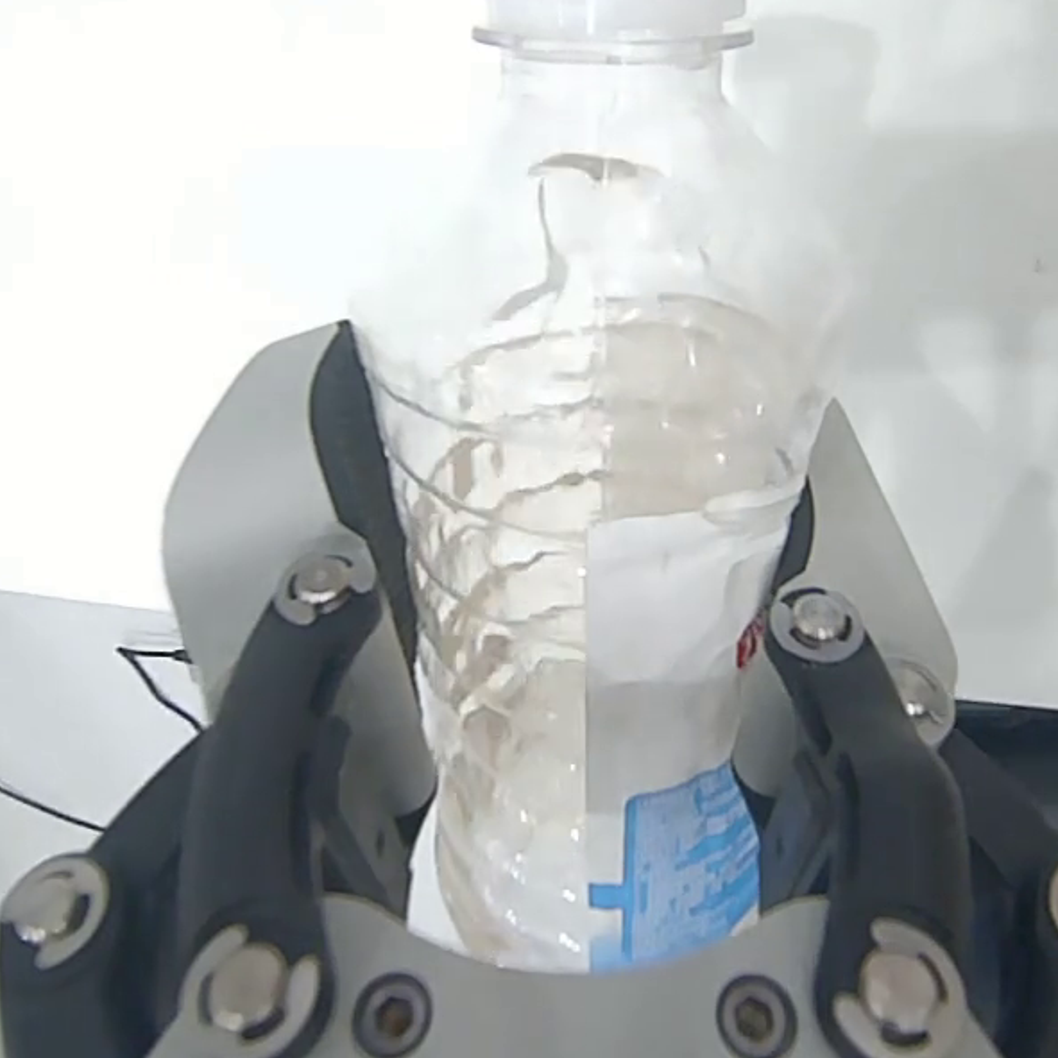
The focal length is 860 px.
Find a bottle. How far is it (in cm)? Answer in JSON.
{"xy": [593, 369], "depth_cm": 8.5}
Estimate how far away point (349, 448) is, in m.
0.101
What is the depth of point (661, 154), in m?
0.088
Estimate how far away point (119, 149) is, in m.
0.231
